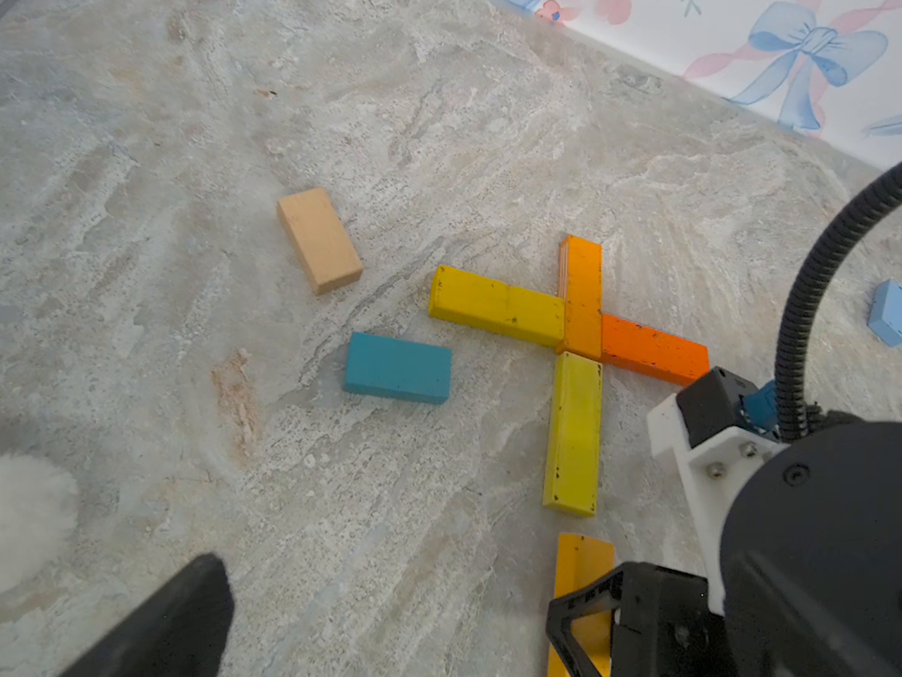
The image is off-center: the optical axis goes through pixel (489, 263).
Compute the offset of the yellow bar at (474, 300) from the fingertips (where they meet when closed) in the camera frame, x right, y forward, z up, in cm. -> (-0.5, 23.4, 3.6)
